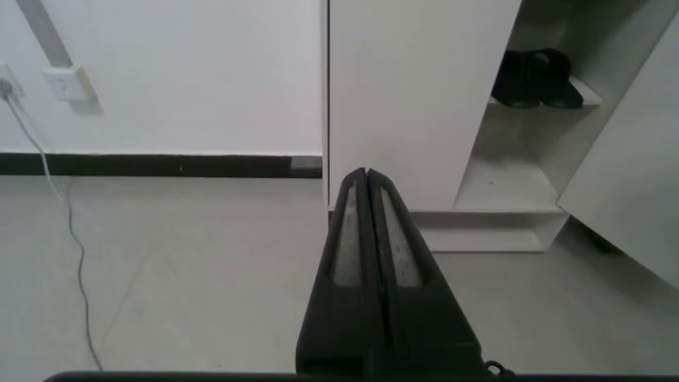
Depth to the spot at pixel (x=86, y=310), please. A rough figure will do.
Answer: roughly 58 cm
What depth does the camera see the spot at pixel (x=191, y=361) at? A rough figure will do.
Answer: roughly 52 cm
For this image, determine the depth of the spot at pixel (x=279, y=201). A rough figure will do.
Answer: roughly 78 cm
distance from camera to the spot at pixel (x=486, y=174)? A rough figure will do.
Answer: roughly 67 cm
